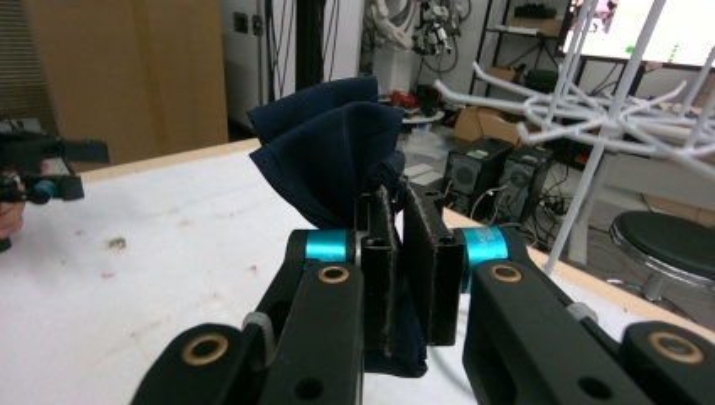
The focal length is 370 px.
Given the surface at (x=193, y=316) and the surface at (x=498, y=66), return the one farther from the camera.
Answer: the surface at (x=498, y=66)
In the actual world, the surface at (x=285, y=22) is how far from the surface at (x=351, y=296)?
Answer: 156.8 centimetres
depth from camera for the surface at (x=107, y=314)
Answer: 31.0 centimetres
